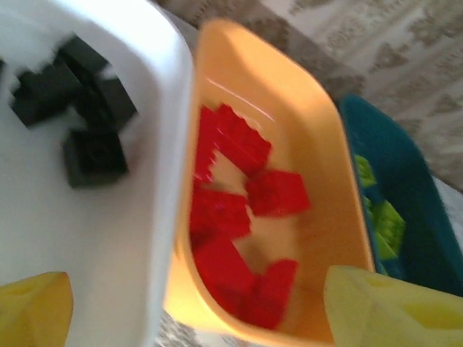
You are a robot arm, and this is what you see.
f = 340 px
Compared with the orange container near (242, 72), the jaws are further to the left in the image.
In image terms, the vertical direction the orange container near (242, 72) must move to reach the white container near (13, 222) is down.
If the white container near (13, 222) were picked up and set down at the orange container near (242, 72), it would have traveled across the image to the right.
the depth move for the white container near (13, 222) to reach the orange container near (242, 72), relative to the camera, is farther
